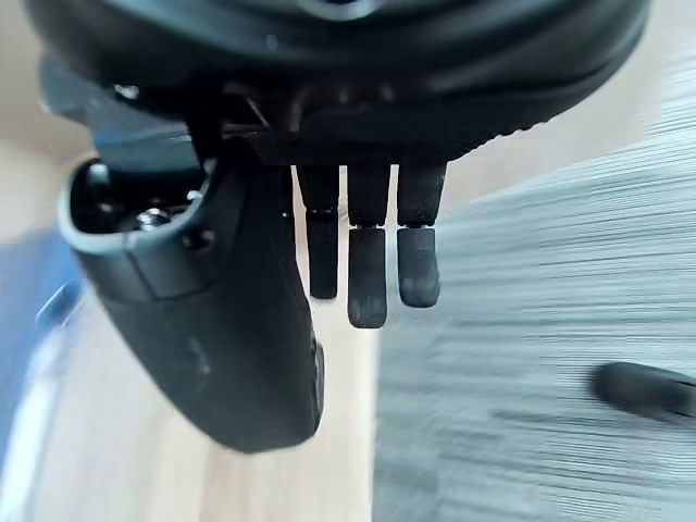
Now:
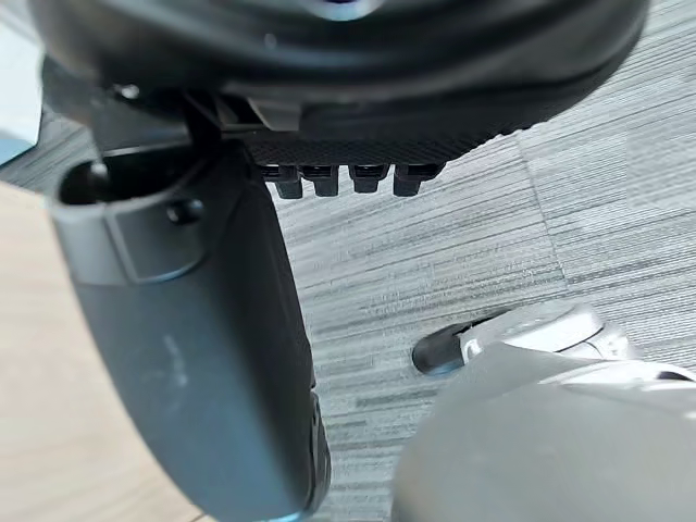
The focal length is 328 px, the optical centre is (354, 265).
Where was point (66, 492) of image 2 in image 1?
hidden
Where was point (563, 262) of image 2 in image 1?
out of view
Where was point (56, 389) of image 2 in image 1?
hidden
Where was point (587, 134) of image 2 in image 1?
out of view
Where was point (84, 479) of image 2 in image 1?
hidden
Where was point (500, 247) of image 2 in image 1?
out of view
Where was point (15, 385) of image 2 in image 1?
hidden
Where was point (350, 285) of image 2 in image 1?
[505, 278]
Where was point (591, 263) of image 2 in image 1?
out of view
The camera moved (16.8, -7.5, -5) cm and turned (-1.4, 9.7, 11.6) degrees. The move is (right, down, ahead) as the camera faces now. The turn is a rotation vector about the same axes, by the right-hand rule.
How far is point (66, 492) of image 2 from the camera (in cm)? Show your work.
Same point in image 1: hidden, so can't triangulate
Depth by eye ≈ 34.9 cm
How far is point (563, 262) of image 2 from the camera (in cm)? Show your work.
Same point in image 1: out of view, so can't triangulate
Depth by eye ≈ 53.1 cm
